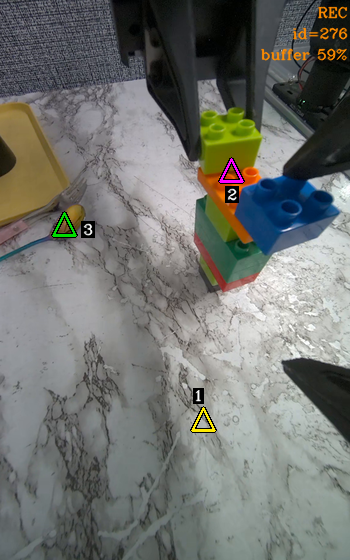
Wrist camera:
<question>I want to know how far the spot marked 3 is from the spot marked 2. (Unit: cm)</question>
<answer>20.3 cm</answer>
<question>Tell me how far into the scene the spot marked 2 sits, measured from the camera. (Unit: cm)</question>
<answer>12.4 cm</answer>
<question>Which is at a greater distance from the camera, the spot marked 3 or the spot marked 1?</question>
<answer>the spot marked 3</answer>
